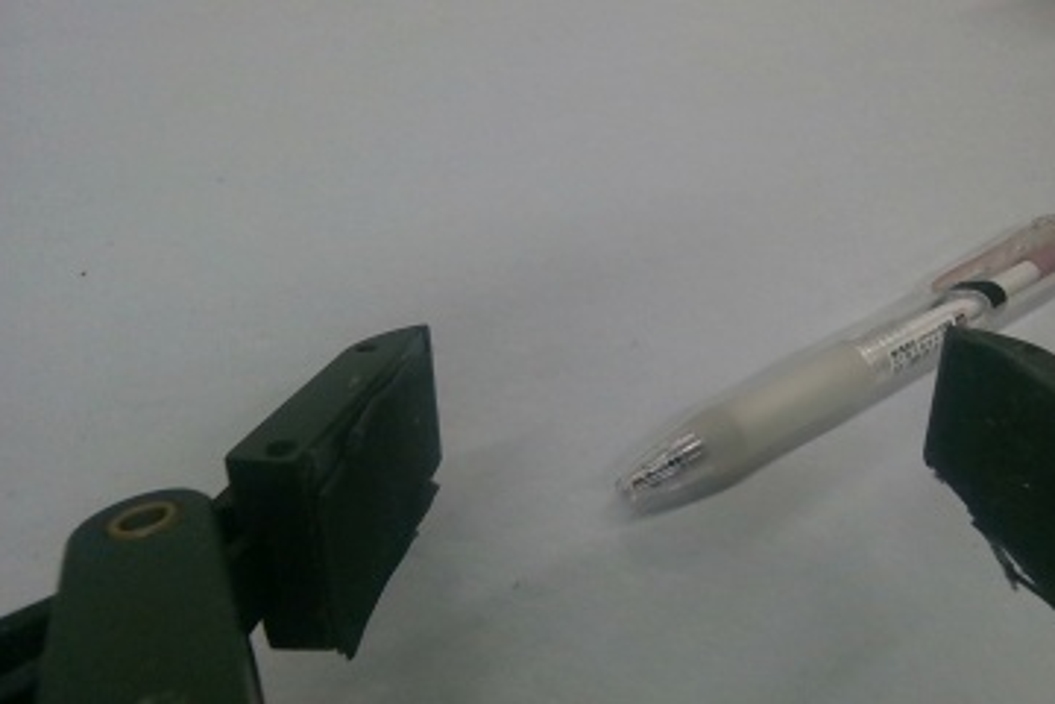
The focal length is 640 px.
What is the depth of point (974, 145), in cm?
18.9
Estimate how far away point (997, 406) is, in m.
0.08
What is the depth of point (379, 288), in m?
0.14
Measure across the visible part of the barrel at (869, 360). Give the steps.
Real span ≈ 1.8 cm
Edge pixels: (850, 327), (889, 395)
Span in pixels = √((889 - 850)² + (395 - 327)²) = 78 px
